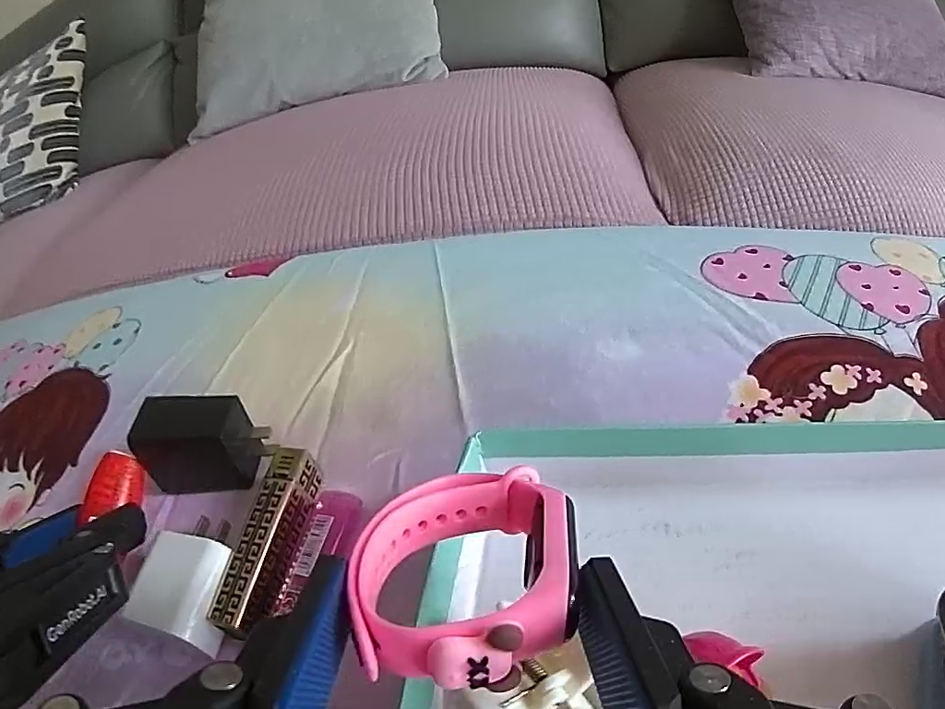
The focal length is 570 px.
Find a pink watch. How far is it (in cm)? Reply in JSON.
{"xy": [460, 654], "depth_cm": 9.8}
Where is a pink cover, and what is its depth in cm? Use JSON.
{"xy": [736, 150], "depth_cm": 41.7}
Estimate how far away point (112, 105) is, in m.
0.860
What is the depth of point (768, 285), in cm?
27.1
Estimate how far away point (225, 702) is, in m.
0.072
